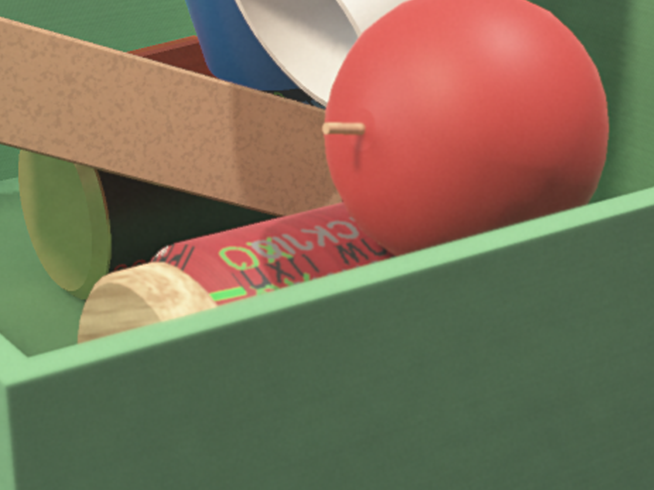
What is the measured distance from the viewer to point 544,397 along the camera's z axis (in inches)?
11.92

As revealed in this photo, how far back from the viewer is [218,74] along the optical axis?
21.13 inches

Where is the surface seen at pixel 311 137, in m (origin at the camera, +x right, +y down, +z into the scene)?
(-0.005, -0.032, 0.465)

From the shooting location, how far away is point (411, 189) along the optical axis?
350mm

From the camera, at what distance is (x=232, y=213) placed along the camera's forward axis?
21.30 inches

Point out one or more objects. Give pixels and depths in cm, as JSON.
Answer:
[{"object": "box", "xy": [108, 110], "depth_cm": 44.5}]

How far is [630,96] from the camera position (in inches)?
20.88

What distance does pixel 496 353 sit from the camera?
291 mm

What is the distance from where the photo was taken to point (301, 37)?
49.9 cm

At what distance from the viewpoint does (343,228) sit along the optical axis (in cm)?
39.4
